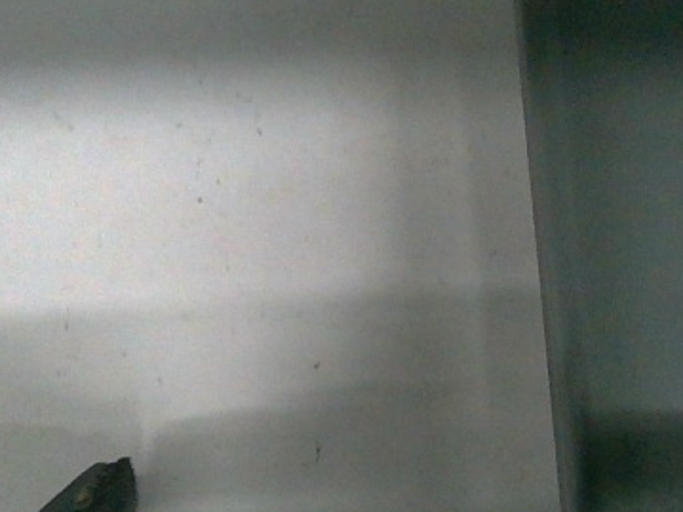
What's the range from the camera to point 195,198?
11.0 centimetres.
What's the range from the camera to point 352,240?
10.7 centimetres.
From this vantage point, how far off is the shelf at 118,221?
10.9 centimetres.
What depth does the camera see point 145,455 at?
10.3 centimetres.
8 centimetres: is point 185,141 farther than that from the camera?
Yes.
